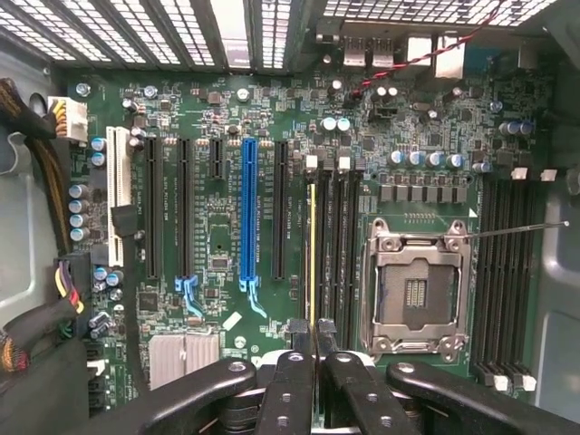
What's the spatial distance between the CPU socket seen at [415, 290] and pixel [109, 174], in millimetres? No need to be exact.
approx. 213 mm
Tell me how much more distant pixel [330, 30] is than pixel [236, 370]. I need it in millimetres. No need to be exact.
approx. 104 mm
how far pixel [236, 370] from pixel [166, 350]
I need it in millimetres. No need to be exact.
approx. 158 mm
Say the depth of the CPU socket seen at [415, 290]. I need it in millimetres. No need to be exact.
approx. 246 mm
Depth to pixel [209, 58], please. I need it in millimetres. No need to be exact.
approx. 204 mm
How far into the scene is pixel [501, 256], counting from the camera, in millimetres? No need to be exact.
approx. 246 mm
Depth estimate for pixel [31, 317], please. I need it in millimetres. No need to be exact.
approx. 171 mm
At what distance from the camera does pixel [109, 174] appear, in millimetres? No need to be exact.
approx. 215 mm
